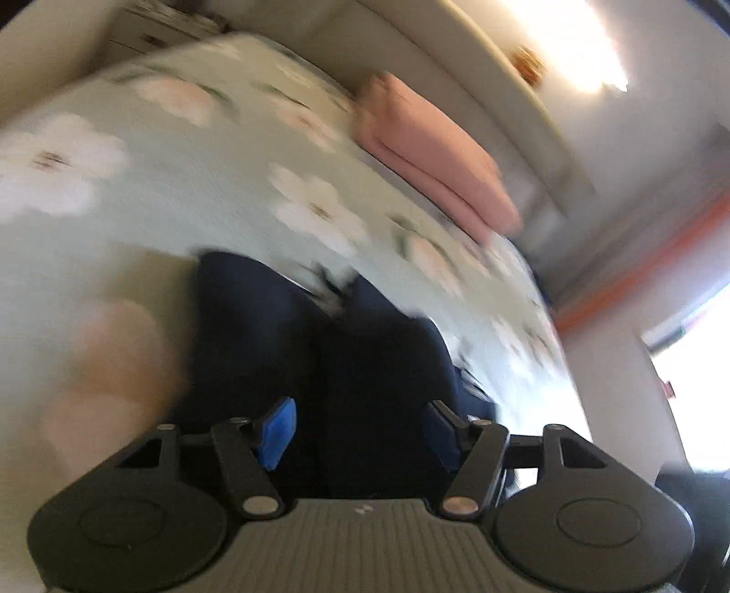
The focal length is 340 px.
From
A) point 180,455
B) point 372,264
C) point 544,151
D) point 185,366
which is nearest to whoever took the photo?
point 180,455

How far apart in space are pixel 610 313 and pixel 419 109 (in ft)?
5.57

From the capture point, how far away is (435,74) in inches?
42.63

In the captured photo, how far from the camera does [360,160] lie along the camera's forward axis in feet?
2.55

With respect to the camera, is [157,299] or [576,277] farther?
[576,277]

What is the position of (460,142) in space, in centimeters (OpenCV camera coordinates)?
(33.3, -61.1, 100.2)

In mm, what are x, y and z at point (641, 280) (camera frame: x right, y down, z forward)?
(1698, -268, 1548)

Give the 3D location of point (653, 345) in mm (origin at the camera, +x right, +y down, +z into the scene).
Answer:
(1661, 120, 1418)

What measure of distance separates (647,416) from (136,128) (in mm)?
2221

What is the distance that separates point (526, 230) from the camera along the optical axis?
1672mm

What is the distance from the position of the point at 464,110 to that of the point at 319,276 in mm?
1245

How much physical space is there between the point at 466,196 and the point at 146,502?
1.08m

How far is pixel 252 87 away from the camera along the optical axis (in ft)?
2.01

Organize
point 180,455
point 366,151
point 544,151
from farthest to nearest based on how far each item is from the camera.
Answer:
point 544,151, point 366,151, point 180,455

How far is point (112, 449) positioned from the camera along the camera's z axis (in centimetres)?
17.5

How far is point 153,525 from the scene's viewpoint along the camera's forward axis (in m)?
0.05

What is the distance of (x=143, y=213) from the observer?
28.5cm

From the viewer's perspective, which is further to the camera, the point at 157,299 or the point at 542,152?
the point at 542,152

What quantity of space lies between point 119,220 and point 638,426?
2.14m

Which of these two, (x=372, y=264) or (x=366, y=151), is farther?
(x=366, y=151)

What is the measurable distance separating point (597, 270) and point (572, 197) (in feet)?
1.76

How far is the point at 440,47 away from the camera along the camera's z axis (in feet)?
3.27

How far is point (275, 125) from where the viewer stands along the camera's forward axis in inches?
22.82
